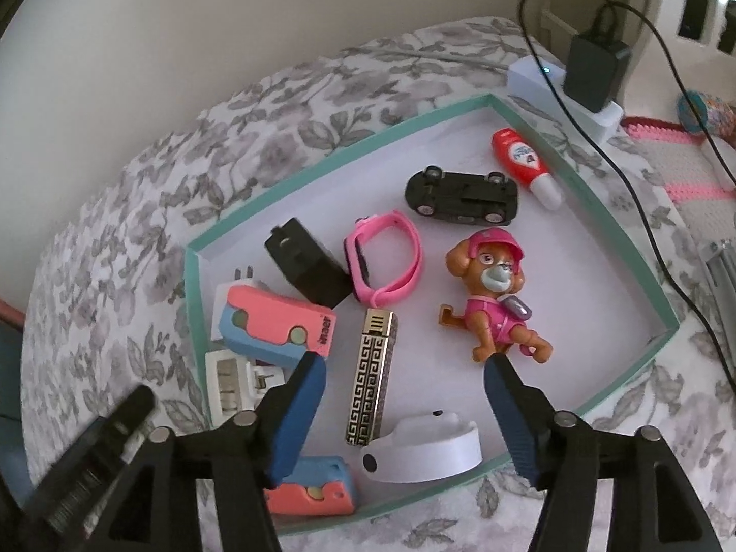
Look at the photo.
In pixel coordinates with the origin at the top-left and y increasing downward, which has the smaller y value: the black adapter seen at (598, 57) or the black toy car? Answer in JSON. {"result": "the black adapter"}
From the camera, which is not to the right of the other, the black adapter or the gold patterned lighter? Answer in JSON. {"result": "the gold patterned lighter"}
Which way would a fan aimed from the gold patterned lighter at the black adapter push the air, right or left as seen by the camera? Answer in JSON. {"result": "right"}
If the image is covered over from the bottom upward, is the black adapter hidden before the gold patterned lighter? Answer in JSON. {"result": "no"}
